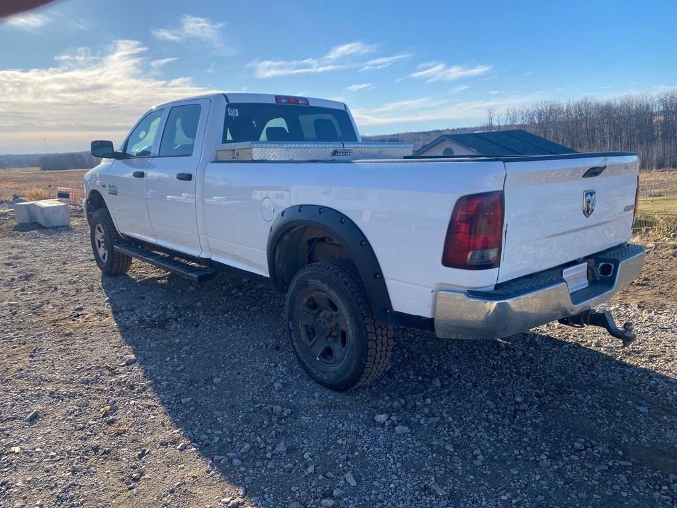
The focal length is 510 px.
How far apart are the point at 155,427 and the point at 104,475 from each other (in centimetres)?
46

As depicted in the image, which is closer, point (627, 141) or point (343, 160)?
point (343, 160)

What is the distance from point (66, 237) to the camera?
1038 centimetres

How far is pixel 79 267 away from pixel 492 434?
6597 millimetres

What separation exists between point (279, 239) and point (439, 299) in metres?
1.42

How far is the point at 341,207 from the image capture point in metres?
3.21

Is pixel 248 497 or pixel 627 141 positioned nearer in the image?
pixel 248 497

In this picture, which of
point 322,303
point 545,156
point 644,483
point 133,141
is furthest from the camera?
point 133,141

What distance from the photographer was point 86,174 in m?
6.87

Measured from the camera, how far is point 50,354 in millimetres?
4352

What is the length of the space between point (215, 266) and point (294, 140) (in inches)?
60.3

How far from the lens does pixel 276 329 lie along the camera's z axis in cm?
471

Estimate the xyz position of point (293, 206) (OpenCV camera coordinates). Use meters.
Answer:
(-0.31, -0.33, 3.55)

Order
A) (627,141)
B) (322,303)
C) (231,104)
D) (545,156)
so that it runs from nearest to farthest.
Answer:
1. (545,156)
2. (322,303)
3. (231,104)
4. (627,141)

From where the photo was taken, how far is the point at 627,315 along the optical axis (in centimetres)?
471

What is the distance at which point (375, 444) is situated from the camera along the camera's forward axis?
293cm

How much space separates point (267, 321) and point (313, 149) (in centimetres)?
168

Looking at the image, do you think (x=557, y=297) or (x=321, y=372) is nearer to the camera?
(x=557, y=297)

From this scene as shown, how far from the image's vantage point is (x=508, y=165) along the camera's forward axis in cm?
264

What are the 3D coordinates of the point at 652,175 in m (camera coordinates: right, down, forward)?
(21.00, -5.23, 34.28)

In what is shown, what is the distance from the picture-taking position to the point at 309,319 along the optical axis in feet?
12.0

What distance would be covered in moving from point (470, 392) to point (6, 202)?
19.0 meters

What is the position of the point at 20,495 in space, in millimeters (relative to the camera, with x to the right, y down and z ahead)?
(-1625, 1230, 2619)
